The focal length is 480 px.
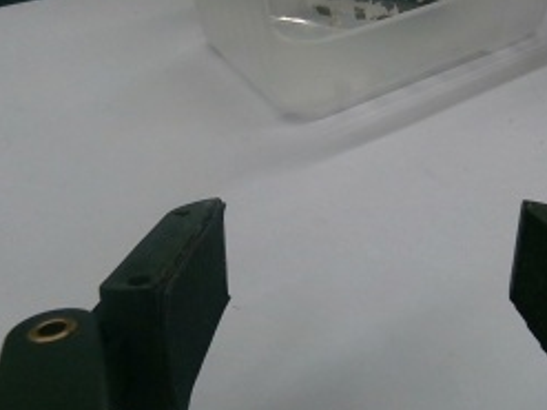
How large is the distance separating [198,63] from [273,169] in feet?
0.39

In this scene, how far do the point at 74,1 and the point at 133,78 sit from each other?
0.14 metres

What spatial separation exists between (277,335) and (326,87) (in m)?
0.14

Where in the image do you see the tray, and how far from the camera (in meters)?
(297, 63), 0.235 meters

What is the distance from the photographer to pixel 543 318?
0.09 m

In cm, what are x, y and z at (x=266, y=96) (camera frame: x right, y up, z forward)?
(-0.3, 6.4, 28.5)

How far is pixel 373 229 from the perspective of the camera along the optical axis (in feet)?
0.68

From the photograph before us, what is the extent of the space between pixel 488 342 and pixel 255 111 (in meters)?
0.17

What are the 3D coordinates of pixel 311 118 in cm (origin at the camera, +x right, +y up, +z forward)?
(2.1, 4.8, 26.5)

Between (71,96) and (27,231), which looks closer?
(27,231)

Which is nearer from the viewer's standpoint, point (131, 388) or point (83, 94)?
point (131, 388)

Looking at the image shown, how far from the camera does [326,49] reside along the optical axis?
0.23m

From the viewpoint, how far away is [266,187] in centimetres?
23.1

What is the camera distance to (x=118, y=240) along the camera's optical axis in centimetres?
21.3

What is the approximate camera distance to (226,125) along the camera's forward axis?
10.54 inches

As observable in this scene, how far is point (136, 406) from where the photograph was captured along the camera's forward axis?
0.242 feet

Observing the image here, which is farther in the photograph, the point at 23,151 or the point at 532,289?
the point at 23,151

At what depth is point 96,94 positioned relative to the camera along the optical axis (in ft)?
0.97
